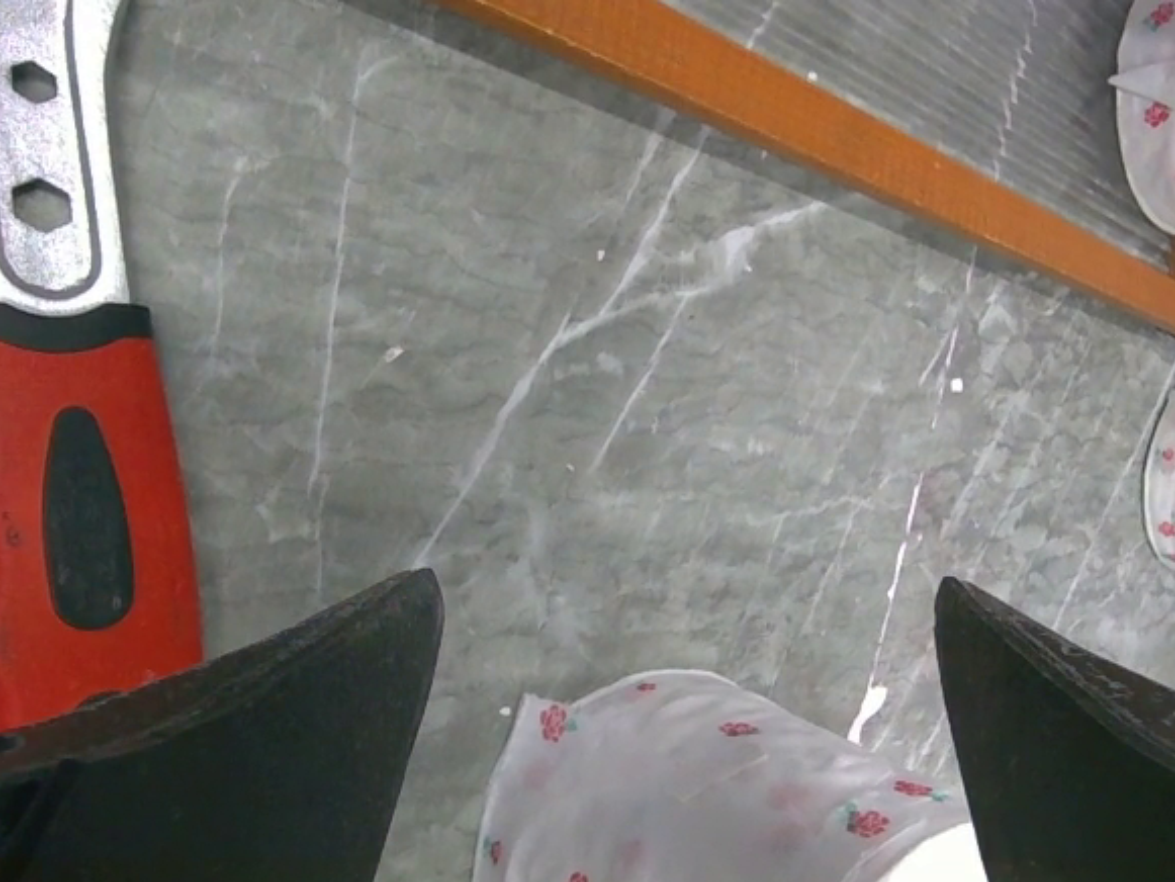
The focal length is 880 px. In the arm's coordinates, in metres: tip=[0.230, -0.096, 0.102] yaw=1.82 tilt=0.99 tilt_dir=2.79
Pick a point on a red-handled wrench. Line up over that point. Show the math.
Red-handled wrench: pixel (81, 615)
Spot straight below the gripper: (454, 523)
Offset right in the image ~ -0.079 m
Offset up in the image ~ -0.008 m
Image right, in the arm's axes = (cos(yaw), sin(yaw)) = (cos(1.82), sin(1.82)) = (-0.247, 0.969)
Image up, in the arm's axes = (-sin(yaw), cos(yaw)) = (-0.969, -0.247)
Move = offset right * image right + offset up * image up = -0.079 * (-0.247, 0.969) + (-0.008) * (-0.969, -0.247) = (0.027, -0.075) m
New position = tip + move = (0.230, -0.096) + (0.027, -0.075) = (0.257, -0.171) m
Distance to move = sqrt(0.027**2 + (-0.075)**2) = 0.080 m
Lined up before moving (within 0.02 m)? 0.080 >= 0.02, so no
